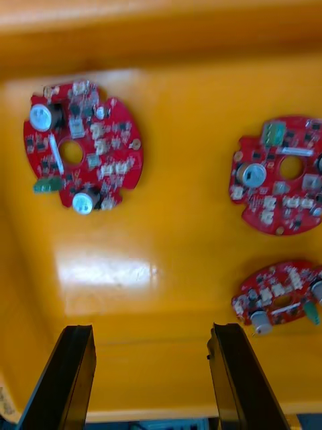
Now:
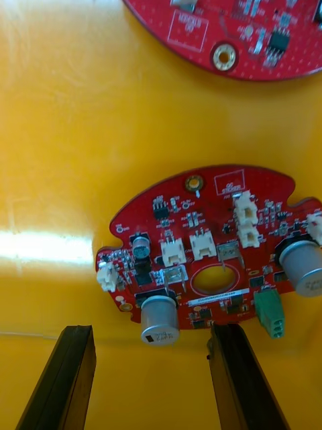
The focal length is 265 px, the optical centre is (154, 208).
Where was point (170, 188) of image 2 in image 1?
[263, 271]
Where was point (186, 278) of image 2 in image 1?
[271, 302]
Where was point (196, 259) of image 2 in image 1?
[276, 295]
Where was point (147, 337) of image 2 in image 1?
[258, 331]
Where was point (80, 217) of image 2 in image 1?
[220, 282]
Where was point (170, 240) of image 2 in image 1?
[263, 288]
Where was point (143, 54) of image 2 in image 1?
[246, 223]
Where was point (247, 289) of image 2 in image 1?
[299, 303]
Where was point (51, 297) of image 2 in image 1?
[205, 318]
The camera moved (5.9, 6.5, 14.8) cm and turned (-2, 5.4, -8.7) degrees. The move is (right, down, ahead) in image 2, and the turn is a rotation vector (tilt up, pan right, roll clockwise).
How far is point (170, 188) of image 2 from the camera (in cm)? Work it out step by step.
Same point in image 1: (263, 271)
Lens distortion: small
Without the rotation = (263, 271) rotated by (2, -5.4, 8.7) degrees = (225, 273)
Parallax in y = 273 − 188 = 85 px
Pixels from centre = 273 − 208 = 65 px
Depth = (focal length × move down − pixels from centre × move ahead) ÷ parallax = (265 × 6.5 − 65 × 14.8) ÷ 85 = (1722.5 − 962) ÷ 85 = 760.5 ÷ 85 = 8.9 cm
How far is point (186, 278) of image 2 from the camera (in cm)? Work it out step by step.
Same point in image 1: (271, 302)
Lens distortion: small
Without the rotation = (271, 302) rotated by (2, -5.4, 8.7) degrees = (227, 303)
Parallax in x = 227 − 186 = 41 px
Pixels from centre = 227 − 154 = 73 px
Depth = (focal length × move right − pixels from centre × move ahead) ÷ parallax = (265 × 5.9 − 73 × 14.8) ÷ 41 = (1563.5 − 1080.4) ÷ 41 = 483.1 ÷ 41 = 11.8 cm
